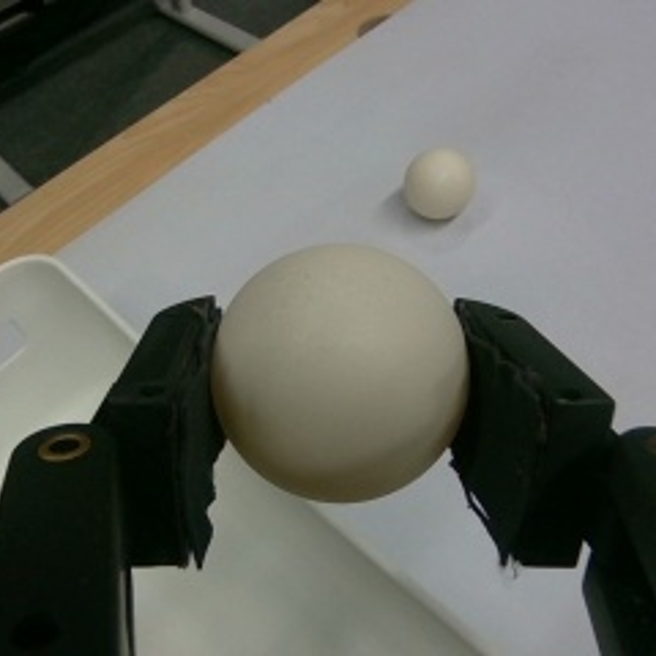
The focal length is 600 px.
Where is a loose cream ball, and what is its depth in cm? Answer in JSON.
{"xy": [438, 181], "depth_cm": 32.8}
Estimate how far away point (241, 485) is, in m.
0.274
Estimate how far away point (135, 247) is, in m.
0.381
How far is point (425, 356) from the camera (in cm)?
8.1
